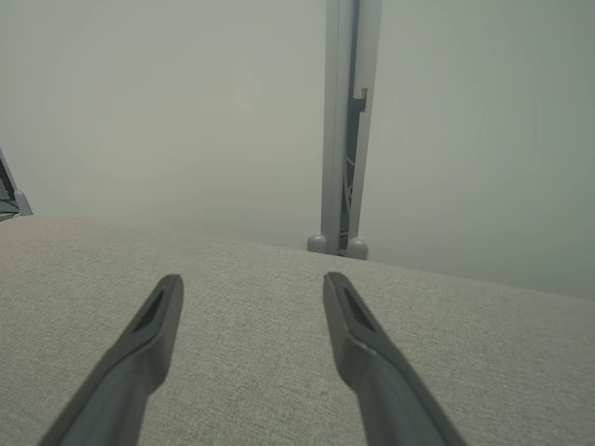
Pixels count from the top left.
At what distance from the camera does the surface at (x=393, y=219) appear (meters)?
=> Roughly 0.64 meters.
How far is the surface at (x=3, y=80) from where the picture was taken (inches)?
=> Roughly 32 inches.
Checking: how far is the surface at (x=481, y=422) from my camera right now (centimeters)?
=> Roughly 21 centimeters.
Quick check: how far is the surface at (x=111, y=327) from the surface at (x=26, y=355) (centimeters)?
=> Roughly 7 centimeters.
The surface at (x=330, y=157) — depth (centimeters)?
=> Roughly 63 centimeters.
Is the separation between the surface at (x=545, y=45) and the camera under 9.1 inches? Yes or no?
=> No.
